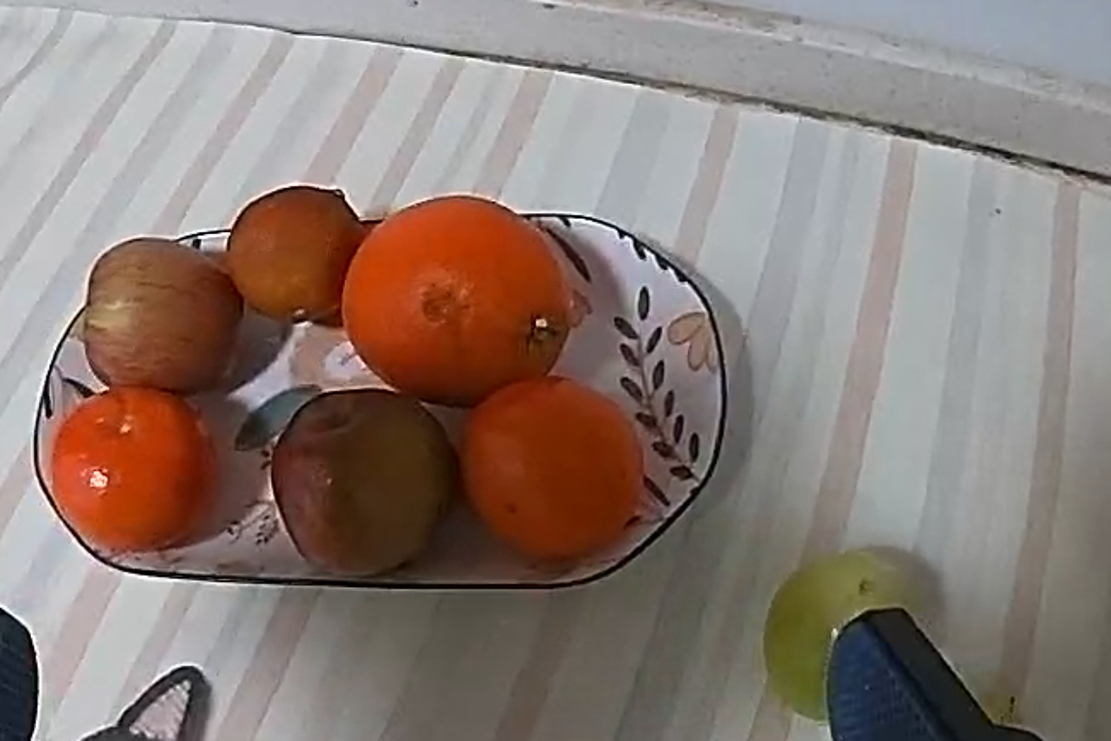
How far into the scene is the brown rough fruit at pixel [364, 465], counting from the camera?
34.4 cm.
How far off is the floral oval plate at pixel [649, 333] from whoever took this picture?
40.9 cm.
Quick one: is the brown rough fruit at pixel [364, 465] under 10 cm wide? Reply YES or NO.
YES.
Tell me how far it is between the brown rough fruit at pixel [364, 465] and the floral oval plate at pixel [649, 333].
13.3 cm.
